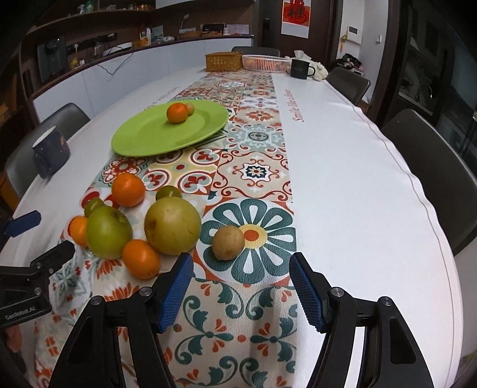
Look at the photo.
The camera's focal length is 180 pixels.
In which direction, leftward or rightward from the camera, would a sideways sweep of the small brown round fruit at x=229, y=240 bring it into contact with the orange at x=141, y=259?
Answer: leftward
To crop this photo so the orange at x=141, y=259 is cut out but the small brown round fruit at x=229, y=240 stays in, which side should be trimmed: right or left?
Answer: left
